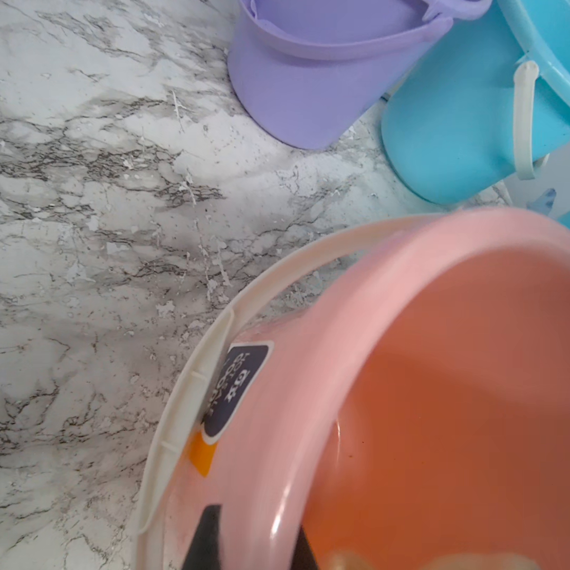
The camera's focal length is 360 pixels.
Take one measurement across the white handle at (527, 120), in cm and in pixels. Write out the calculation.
True size ≈ 11.5 cm
Edge pixels: (522, 62), (533, 178)
Size in pixels = √((533 − 522)² + (178 − 62)²) = 117 px
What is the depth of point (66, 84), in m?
0.305
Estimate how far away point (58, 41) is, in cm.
31.5
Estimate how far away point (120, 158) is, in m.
0.307
